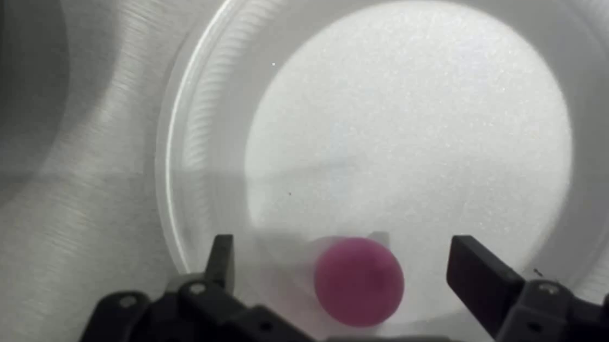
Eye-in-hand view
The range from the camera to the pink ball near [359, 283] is 19 centimetres.
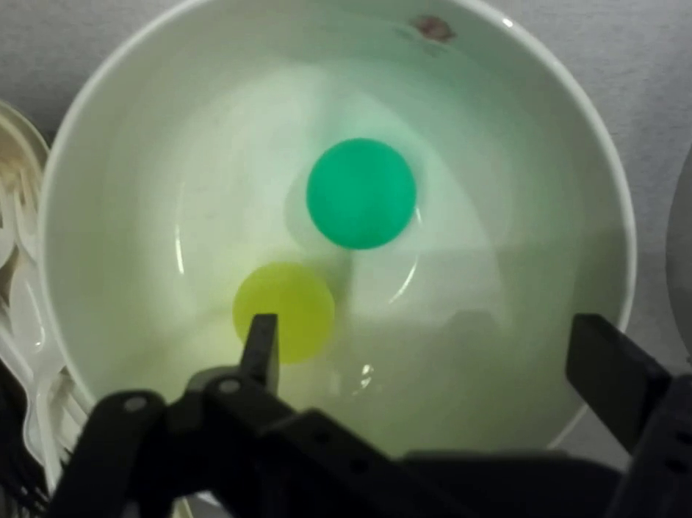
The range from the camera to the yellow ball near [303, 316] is 22 centimetres.
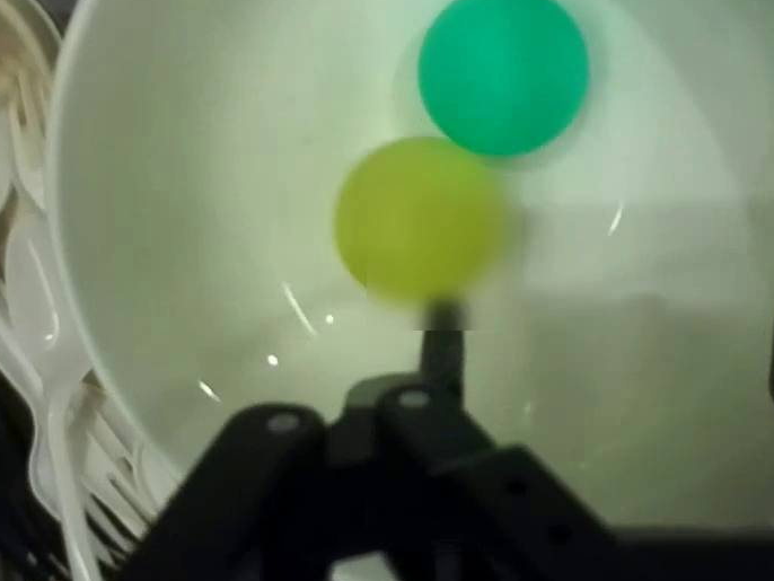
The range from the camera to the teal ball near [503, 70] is 21 centimetres.
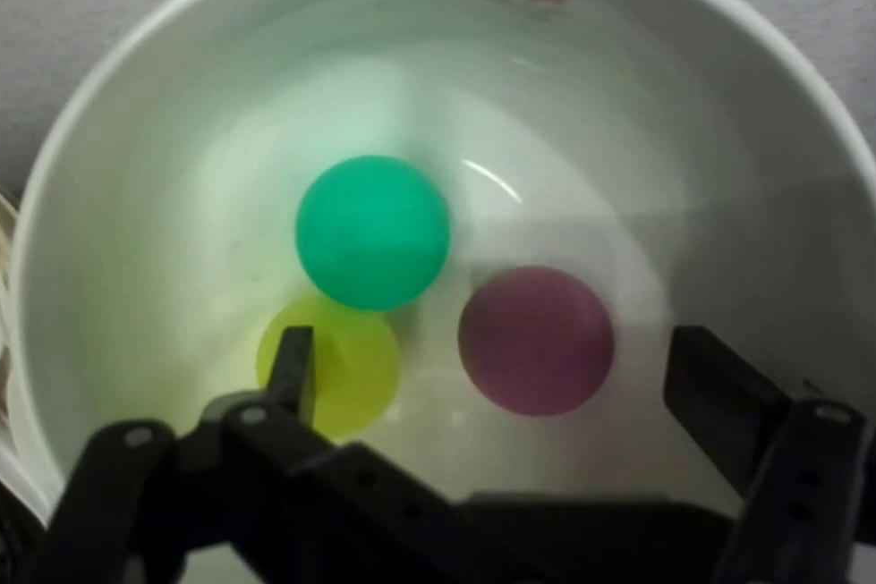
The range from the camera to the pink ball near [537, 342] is 19 centimetres.
